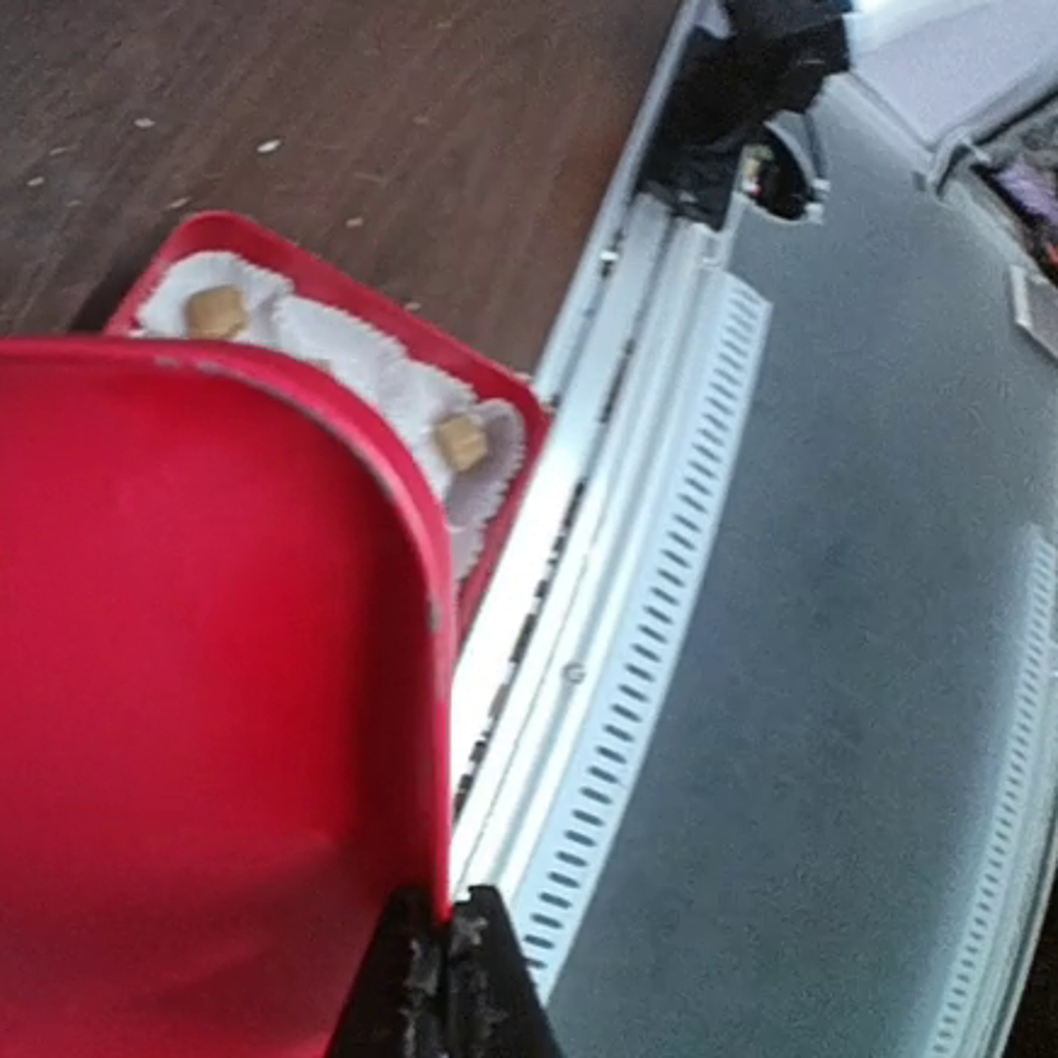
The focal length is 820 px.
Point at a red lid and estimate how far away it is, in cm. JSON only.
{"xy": [42, 646], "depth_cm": 8.4}
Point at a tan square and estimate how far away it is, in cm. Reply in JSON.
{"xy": [214, 311], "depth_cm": 34.9}
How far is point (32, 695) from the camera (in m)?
0.087
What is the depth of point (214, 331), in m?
0.350
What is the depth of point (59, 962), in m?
0.103
